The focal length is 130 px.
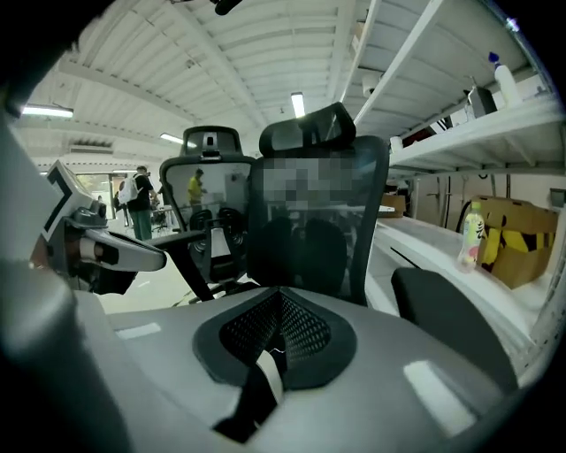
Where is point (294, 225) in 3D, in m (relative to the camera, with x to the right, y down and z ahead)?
(0.046, 0.008, 0.419)

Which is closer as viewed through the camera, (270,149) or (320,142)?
(320,142)

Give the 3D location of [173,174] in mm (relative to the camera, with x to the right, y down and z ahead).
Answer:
(-483, -218, 496)

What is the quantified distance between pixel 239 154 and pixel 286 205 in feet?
1.30

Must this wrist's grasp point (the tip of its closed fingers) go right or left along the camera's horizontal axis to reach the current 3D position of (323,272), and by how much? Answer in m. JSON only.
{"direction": "right", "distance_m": 0.133}

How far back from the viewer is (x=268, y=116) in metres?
2.64

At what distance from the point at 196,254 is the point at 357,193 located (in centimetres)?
80.3

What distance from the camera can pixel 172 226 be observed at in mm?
3278

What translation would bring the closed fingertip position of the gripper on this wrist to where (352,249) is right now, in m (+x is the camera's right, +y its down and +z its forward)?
(0.193, 0.015, 0.211)

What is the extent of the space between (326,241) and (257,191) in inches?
12.33

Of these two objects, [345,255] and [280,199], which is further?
[280,199]

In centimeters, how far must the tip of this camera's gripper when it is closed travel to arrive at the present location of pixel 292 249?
32.4

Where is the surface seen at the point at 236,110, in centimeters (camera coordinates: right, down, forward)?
(-92.7, -239.8, 228.0)

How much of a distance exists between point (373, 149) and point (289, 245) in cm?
37.3

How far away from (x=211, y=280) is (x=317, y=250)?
60.6 centimetres

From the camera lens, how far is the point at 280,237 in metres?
0.45

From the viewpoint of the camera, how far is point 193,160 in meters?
0.50

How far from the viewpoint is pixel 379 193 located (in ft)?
0.92

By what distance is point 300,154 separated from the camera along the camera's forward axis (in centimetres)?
43.2

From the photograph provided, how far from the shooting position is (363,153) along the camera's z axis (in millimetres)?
305

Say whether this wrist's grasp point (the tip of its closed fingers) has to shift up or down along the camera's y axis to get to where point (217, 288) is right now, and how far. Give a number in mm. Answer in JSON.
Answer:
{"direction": "down", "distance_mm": 451}

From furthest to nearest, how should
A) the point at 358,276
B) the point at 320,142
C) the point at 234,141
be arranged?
1. the point at 234,141
2. the point at 320,142
3. the point at 358,276

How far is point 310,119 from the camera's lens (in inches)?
14.81

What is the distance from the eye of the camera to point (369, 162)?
295 millimetres

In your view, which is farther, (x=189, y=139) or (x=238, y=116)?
(x=238, y=116)

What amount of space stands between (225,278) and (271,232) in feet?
1.47

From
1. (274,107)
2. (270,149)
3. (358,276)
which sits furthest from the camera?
(274,107)
